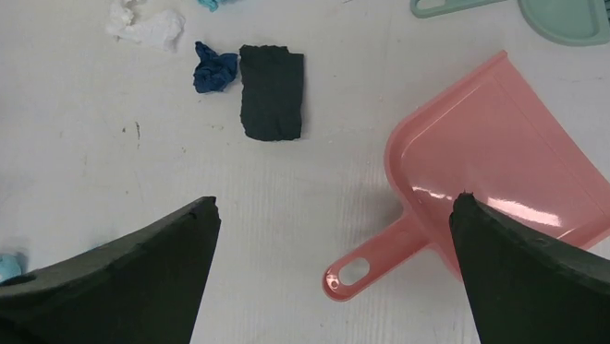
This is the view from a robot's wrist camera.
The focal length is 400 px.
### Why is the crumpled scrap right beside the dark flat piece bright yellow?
It isn't yellow; it's dark blue.

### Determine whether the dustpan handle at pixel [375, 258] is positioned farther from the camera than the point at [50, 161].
No.

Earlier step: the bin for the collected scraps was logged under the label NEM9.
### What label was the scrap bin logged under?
The scrap bin was logged under the label NEM9.

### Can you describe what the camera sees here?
A pale, slightly marked surface holds a pink dustpan on the right, with part of a green plastic item at the top right corner. Crumpled white and dark blue scraps and a dark flat piece lie toward the upper left, with bits of light blue at the edges. Two black gripper fingers reach in from the lower left and lower right.

